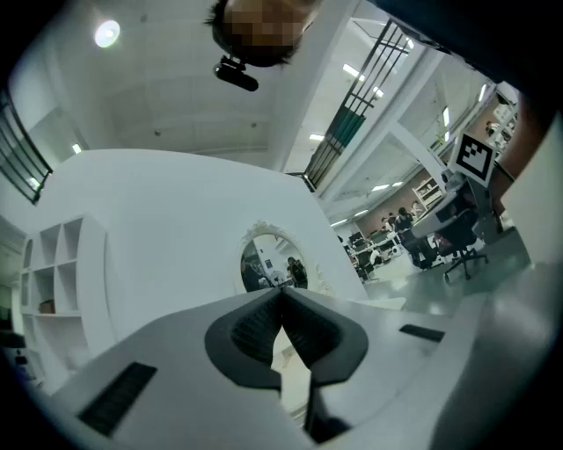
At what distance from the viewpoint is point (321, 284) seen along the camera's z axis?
34.39 inches

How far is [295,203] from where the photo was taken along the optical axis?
3.918 feet

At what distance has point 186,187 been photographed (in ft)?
3.171

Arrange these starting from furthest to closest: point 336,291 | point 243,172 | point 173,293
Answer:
1. point 243,172
2. point 336,291
3. point 173,293

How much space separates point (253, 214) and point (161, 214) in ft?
2.380

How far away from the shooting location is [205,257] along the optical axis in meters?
0.788

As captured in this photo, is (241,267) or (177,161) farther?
(177,161)

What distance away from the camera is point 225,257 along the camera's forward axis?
821 millimetres

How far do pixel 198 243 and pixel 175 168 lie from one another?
0.844m

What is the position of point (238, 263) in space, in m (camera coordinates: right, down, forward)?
(-0.275, 0.262, 0.825)

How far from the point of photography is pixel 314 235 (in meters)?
1.084

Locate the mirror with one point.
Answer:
(274, 261)

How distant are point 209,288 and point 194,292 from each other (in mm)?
97

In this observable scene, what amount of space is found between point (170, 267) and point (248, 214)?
664 millimetres

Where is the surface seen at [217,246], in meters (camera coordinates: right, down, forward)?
(-0.427, 0.157, 0.840)

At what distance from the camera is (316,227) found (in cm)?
113.5

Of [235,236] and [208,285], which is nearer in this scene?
[208,285]

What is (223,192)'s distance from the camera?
3.391 ft
